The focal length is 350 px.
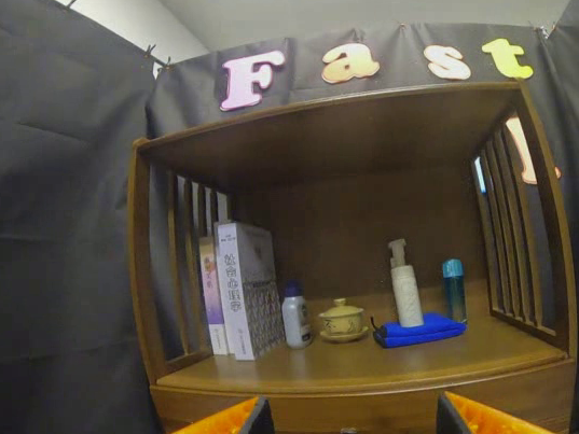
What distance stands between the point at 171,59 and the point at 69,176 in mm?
1178

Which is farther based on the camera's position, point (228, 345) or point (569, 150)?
point (569, 150)

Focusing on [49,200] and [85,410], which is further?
[49,200]

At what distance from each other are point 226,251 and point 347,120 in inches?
11.48

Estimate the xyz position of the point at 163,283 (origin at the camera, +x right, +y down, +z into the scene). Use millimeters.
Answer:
(-392, 222, 1017)

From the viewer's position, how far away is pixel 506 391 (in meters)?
0.280

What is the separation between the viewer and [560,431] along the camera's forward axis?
9.32 inches

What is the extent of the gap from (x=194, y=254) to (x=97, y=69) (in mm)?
1144

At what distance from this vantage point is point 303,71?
4.785 feet

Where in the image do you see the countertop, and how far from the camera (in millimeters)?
(350, 363), 437 millimeters

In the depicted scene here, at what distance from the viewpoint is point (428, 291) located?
65.1 cm

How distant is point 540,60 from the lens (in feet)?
3.755

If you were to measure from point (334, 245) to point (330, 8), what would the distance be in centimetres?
215.9

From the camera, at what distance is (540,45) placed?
45.10 inches

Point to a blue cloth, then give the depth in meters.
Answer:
[417, 331], 0.492 meters

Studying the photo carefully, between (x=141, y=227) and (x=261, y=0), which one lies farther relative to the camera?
(x=261, y=0)

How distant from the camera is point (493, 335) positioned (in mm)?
439

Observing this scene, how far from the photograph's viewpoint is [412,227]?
27.01 inches

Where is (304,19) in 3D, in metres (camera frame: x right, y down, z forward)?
(0.035, -1.619, 2.145)
